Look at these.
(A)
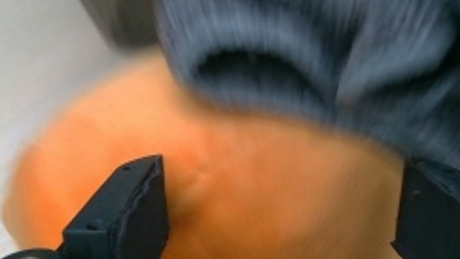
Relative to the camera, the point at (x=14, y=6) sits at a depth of 0.34 m.
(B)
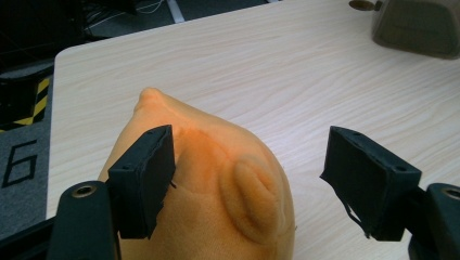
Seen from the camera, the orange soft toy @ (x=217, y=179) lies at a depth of 0.11 m.
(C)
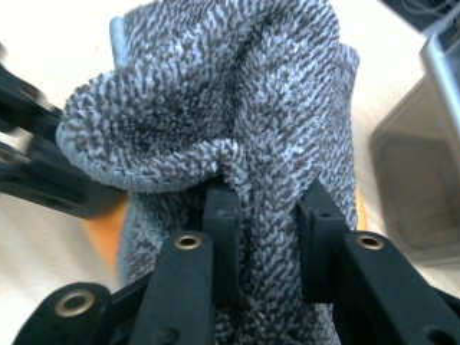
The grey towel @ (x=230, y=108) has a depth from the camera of 0.09 m.
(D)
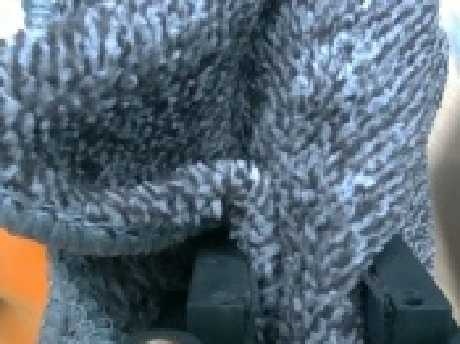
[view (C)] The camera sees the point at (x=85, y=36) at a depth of 0.25 m.
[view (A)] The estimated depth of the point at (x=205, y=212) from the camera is 0.10 m.
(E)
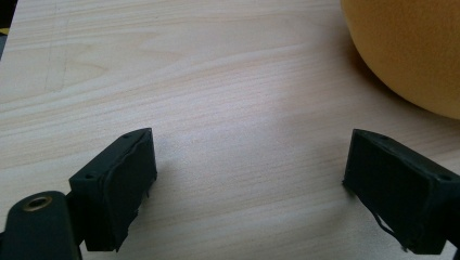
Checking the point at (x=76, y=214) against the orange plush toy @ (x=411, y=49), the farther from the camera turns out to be the orange plush toy @ (x=411, y=49).
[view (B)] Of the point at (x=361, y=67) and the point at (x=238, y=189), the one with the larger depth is the point at (x=361, y=67).
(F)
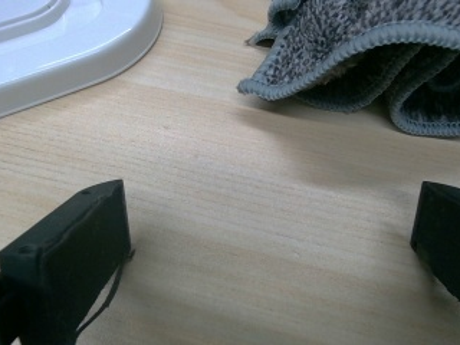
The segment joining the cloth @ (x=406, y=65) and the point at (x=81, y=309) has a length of 0.12 m.
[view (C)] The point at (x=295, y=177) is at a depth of 0.09 m.
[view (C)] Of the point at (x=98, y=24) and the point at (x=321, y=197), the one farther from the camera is the point at (x=98, y=24).
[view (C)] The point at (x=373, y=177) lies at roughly 0.26 m from the camera.
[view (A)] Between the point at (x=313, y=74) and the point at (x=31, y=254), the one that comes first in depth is the point at (x=31, y=254).
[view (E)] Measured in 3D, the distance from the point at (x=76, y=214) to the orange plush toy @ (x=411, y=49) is 0.12 m.
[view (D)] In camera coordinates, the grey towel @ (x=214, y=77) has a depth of 0.09 m.
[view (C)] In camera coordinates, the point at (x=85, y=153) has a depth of 0.08 m.
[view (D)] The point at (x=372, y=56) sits 0.09 m from the camera.
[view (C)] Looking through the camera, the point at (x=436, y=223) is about 0.20 m away.
